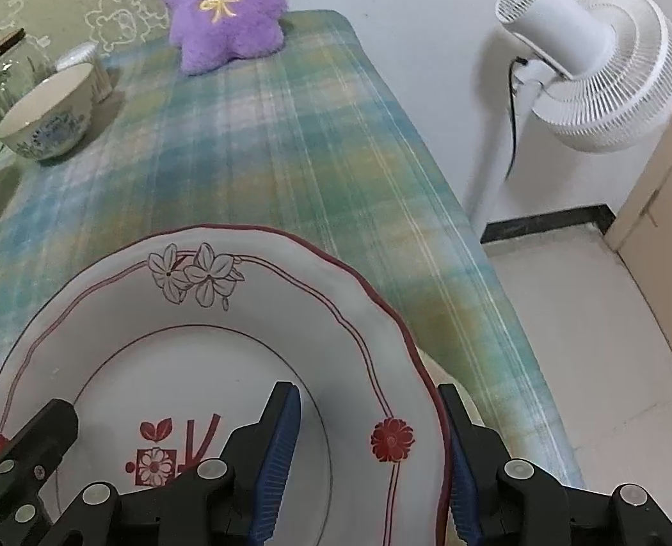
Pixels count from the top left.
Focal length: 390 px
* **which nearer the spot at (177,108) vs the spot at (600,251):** The spot at (177,108)
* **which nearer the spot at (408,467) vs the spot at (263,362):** The spot at (408,467)
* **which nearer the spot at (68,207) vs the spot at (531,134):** The spot at (68,207)
